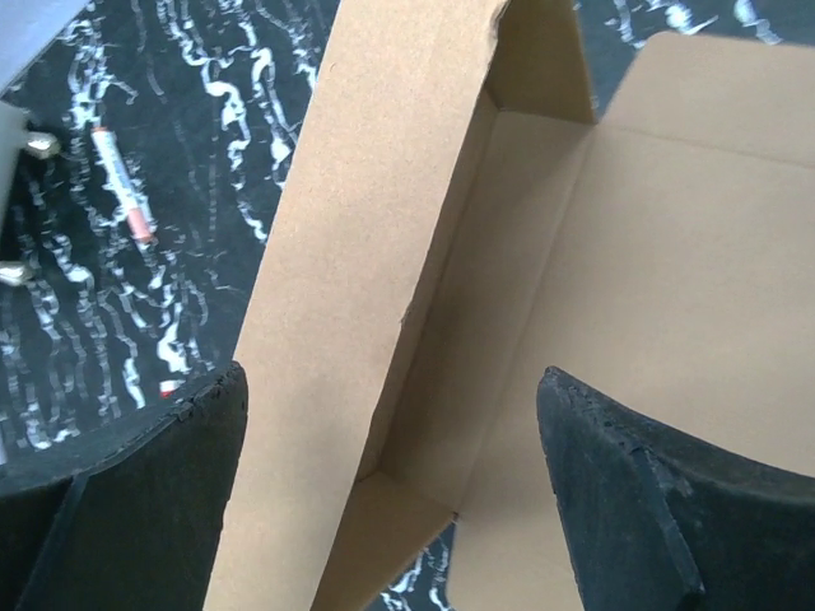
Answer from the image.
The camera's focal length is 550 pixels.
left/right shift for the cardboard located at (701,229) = 0.164m right
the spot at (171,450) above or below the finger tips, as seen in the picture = below
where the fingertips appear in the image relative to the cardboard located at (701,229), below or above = below
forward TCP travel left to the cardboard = 0.140m
